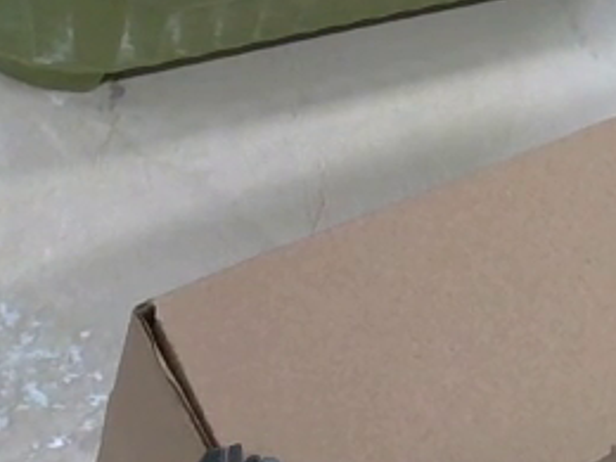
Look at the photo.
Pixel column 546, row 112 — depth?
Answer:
Estimated at 42.6 centimeters.
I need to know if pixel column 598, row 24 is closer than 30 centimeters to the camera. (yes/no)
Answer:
No.
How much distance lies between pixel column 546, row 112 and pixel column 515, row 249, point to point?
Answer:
That's roughly 26.1 centimeters.
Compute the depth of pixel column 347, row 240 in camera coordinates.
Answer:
It's 17.4 centimeters away.
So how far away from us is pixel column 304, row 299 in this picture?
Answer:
Approximately 16.5 centimeters.
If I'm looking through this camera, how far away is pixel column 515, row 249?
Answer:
18.0 centimeters.
